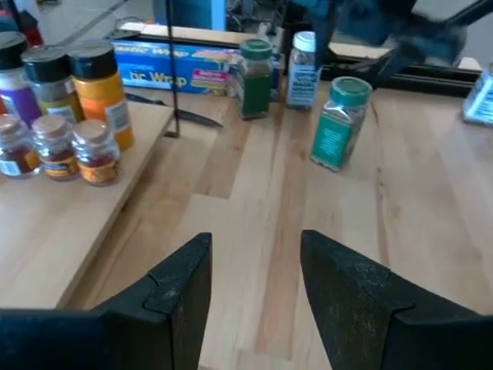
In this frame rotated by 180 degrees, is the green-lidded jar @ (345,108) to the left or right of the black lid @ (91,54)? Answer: left
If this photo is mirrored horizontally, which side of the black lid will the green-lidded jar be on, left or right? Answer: left
